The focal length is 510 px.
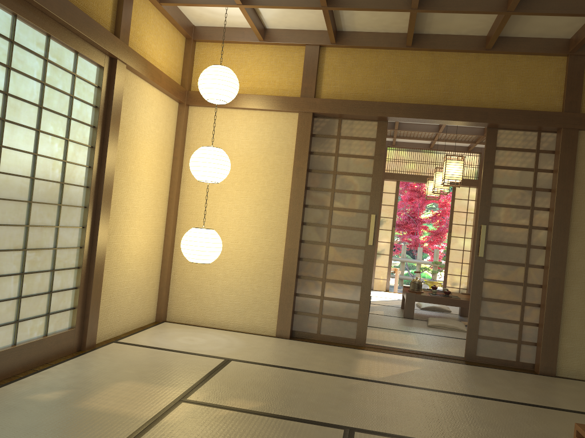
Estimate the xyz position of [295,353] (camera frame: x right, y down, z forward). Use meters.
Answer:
(0.02, 1.16, 4.35)

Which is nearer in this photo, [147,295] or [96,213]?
[96,213]

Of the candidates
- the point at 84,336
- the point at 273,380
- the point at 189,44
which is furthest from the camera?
the point at 189,44

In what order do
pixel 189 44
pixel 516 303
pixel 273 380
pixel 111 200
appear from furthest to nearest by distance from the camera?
pixel 189 44 → pixel 516 303 → pixel 111 200 → pixel 273 380

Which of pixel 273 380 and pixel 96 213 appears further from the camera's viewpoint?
pixel 96 213

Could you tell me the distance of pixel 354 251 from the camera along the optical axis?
198 inches

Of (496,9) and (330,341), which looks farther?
(330,341)

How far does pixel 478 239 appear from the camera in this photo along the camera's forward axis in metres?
4.82

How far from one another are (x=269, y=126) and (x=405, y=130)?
13.5 ft

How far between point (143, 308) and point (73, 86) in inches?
87.4

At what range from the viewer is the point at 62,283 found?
357 cm

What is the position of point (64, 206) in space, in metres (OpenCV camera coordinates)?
(-1.58, -0.09, 3.50)

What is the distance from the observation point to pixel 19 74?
2962mm

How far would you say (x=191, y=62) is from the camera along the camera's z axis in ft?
17.0

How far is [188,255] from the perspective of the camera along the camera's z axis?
4.33 m

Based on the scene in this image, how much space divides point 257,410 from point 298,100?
3072 millimetres

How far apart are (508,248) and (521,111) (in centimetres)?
128

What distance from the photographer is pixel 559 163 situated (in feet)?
15.0

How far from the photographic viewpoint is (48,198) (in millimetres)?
3333

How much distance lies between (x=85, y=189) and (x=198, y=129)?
1732 millimetres

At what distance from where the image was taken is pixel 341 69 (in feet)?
16.3

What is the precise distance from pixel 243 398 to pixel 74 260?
1.62m

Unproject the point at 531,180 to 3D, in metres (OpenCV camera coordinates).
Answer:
(2.25, -0.36, 4.77)
